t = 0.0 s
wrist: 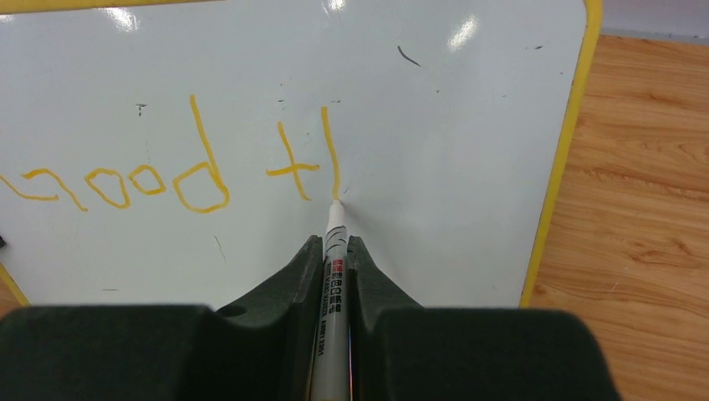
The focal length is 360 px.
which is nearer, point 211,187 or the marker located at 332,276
the marker located at 332,276

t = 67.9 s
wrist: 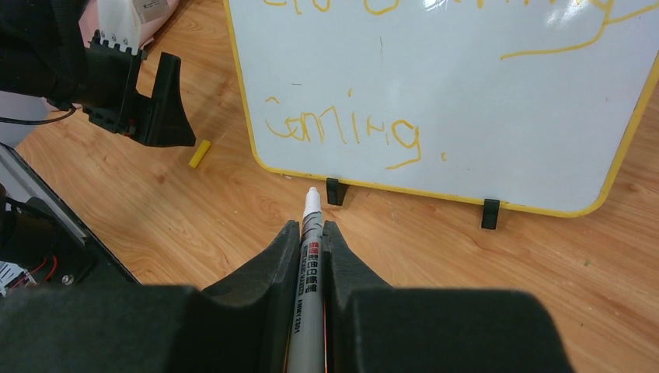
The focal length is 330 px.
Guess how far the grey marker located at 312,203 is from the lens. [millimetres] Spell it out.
one hundred seventy-one millimetres

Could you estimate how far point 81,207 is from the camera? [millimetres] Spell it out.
four hundred ninety-five millimetres

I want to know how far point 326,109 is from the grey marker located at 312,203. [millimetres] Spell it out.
one hundred eighty-three millimetres

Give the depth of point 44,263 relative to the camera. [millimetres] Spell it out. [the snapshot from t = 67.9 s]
four hundred forty-six millimetres

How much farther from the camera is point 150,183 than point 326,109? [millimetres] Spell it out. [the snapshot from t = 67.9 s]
one hundred forty-six millimetres

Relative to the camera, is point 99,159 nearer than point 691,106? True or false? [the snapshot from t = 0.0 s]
true

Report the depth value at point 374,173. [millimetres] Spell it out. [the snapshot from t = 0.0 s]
one hundred eighty-seven millimetres

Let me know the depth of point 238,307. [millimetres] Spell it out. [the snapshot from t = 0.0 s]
seventy-nine millimetres

